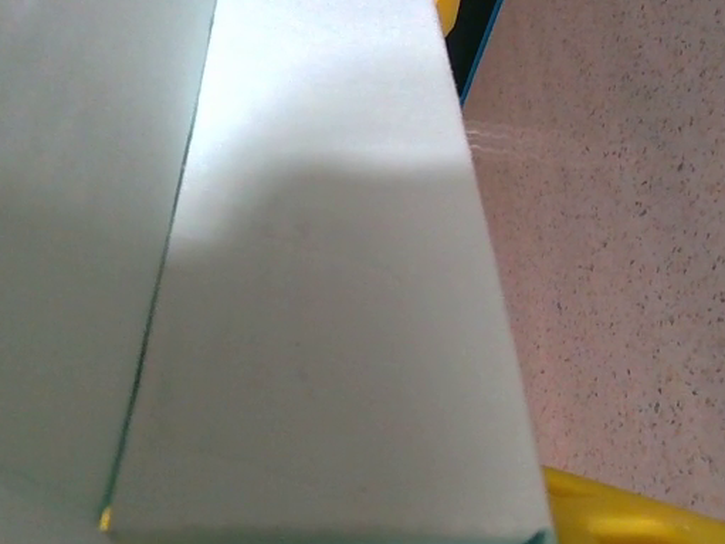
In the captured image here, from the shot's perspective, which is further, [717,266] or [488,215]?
[488,215]

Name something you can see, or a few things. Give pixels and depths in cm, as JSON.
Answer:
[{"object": "pale mint-blue cardboard box", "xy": [332, 372], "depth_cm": 6.5}]

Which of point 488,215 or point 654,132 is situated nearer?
point 654,132

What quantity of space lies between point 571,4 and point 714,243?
0.267 m

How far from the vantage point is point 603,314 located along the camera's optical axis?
0.312 m

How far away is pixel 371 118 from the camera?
8.3cm

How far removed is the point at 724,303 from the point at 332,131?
20.7cm

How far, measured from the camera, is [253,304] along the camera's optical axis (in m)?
0.067

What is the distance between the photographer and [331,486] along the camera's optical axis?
5.7 centimetres

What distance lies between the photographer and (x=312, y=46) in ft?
0.299

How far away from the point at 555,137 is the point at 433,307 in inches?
15.11

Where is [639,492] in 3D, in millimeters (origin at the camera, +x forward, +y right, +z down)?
(257, 129, 103)

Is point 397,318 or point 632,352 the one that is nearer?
point 397,318

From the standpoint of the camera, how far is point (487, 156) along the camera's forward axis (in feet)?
1.917

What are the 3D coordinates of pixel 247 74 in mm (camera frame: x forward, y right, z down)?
(86, -18, -31)

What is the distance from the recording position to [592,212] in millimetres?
343

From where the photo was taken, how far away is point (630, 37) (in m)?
0.326
